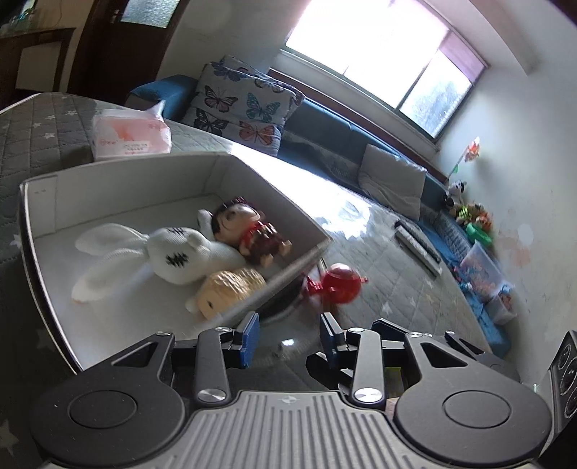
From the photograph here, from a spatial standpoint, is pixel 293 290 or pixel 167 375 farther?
pixel 293 290

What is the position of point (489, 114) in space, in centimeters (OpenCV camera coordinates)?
(206.2, -144.4, 191.6)

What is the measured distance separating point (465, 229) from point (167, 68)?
8.799 ft

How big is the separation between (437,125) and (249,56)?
228.8 cm

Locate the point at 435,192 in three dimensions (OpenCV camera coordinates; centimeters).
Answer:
(130.2, -54.8, 210.9)

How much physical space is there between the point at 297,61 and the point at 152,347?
2579 mm

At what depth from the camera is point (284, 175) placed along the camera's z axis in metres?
0.544

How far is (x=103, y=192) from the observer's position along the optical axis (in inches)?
8.49

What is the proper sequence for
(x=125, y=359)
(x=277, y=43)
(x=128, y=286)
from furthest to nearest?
(x=277, y=43) → (x=128, y=286) → (x=125, y=359)

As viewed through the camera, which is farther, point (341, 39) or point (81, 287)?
point (341, 39)

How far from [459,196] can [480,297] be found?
1.074 meters

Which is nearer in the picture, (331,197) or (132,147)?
(132,147)

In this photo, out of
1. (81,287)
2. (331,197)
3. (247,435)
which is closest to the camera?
(247,435)

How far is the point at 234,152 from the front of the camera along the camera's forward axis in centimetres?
52.2

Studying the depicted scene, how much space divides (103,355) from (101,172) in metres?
0.164

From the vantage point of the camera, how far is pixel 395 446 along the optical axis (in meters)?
0.042

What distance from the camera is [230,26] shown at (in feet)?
4.259

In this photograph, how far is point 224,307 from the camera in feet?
0.649

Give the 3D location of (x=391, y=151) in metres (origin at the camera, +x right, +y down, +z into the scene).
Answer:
(0.817, -0.830, 1.950)

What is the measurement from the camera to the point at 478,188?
1.993 metres

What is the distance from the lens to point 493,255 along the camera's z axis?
172.5 centimetres

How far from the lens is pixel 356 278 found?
1.008 feet

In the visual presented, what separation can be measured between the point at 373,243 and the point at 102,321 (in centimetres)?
47.1
